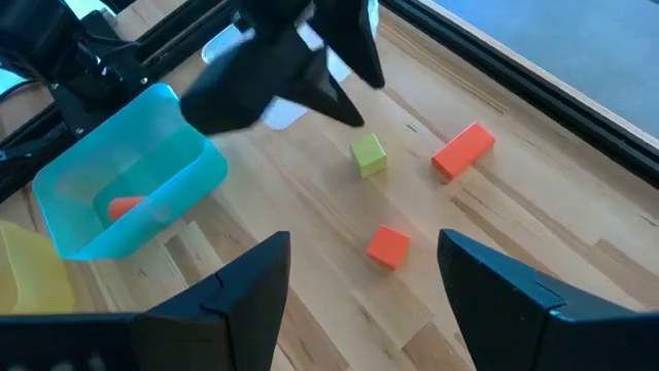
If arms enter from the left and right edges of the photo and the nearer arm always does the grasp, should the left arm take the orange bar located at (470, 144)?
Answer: no
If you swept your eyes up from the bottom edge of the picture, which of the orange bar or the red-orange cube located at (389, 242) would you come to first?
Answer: the red-orange cube
